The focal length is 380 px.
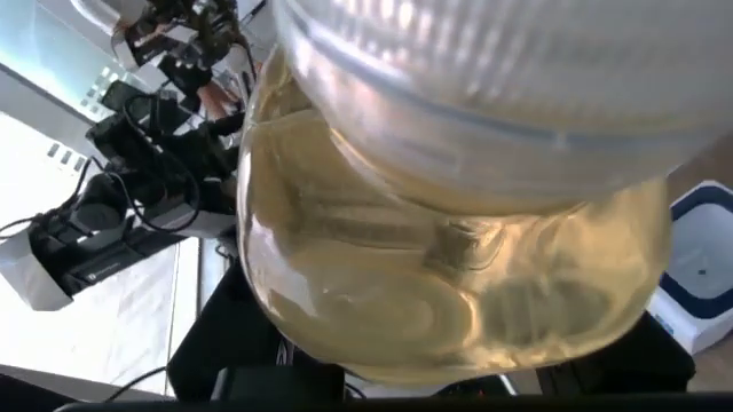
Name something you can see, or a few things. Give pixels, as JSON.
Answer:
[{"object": "bottle", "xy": [459, 285]}]

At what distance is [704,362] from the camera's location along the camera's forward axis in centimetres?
30.9

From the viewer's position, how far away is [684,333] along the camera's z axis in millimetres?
285

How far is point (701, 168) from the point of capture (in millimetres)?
387

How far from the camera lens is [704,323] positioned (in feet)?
0.92
